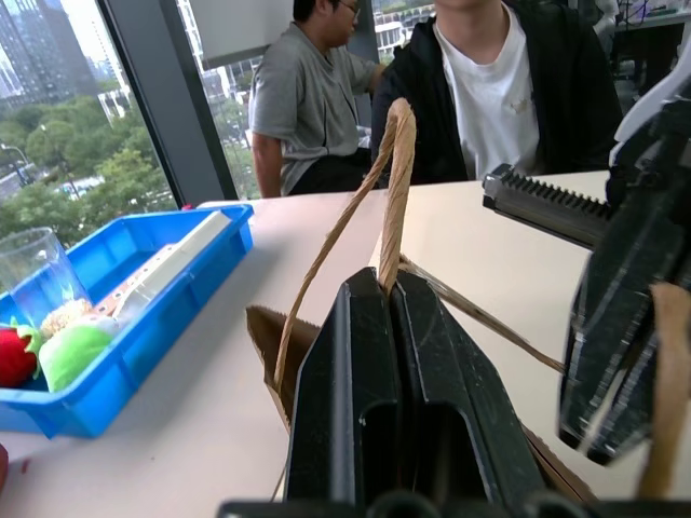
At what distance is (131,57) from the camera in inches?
41.63

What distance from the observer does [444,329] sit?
7.1 centimetres

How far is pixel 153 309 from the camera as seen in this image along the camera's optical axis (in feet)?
1.288

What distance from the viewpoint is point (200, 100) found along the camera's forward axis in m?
1.107

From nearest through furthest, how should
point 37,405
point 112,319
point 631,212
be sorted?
point 631,212
point 37,405
point 112,319

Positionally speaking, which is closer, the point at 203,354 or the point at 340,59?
the point at 203,354

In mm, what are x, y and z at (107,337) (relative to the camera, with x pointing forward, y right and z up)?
(376, -209, -66)

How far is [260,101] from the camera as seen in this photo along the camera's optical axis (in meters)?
1.195

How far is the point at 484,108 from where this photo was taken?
83.5 cm

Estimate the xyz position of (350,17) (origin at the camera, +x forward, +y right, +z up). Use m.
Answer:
(1.246, 0.023, 0.730)

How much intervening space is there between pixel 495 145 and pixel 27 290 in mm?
804

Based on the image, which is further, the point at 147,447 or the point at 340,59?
the point at 340,59

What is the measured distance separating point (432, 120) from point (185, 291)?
62.6 cm

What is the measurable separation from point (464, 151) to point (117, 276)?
0.678m

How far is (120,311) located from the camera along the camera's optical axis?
40.1cm

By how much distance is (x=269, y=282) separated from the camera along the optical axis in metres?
0.505

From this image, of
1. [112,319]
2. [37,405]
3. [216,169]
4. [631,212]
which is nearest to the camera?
[631,212]

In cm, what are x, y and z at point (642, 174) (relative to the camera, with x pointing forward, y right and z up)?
(10.9, 7.8, 2.3)

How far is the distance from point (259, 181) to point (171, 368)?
99.4cm

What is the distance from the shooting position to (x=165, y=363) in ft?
1.340

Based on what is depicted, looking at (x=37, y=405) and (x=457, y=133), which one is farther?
(x=457, y=133)

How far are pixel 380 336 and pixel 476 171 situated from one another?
880 mm

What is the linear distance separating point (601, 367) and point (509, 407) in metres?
0.036
